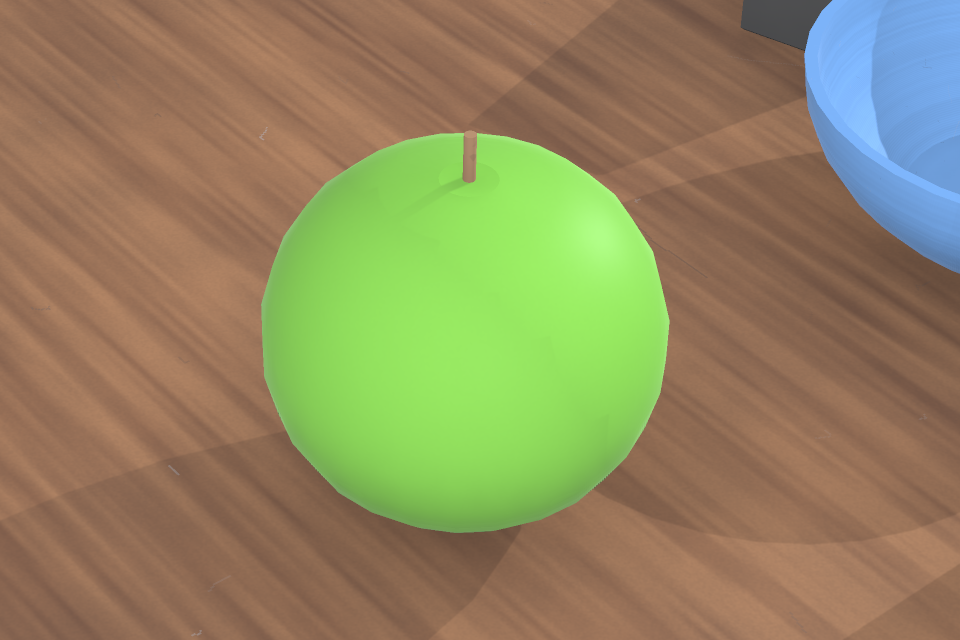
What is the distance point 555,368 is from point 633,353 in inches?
0.76

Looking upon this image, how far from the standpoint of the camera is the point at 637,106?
25.29 inches

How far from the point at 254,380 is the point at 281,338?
0.216 ft

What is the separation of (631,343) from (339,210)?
0.061 meters

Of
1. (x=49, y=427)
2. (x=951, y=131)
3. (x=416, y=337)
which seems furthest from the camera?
(x=951, y=131)

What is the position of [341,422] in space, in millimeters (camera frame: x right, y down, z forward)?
(-26, 19, 482)

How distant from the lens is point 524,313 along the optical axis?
47.3 centimetres

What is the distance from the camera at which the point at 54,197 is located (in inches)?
23.84

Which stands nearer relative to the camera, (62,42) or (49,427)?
(49,427)

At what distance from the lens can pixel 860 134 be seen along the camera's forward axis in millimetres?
611

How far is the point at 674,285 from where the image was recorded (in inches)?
23.04

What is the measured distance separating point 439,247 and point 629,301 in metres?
0.039

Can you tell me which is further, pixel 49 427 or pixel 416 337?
pixel 49 427

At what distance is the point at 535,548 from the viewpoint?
0.516 meters

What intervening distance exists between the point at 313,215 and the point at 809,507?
12.0 centimetres

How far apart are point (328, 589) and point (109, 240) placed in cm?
12.6

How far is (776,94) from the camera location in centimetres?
64.8

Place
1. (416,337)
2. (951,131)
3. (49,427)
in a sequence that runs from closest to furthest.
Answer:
1. (416,337)
2. (49,427)
3. (951,131)

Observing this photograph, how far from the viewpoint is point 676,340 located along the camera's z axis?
1.869 feet

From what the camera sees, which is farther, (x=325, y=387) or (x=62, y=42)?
(x=62, y=42)

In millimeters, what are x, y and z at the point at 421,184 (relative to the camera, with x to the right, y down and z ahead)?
(-11, -26, 487)

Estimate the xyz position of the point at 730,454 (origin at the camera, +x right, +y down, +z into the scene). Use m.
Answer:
(0.053, 0.028, 0.540)

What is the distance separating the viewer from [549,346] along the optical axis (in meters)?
0.474
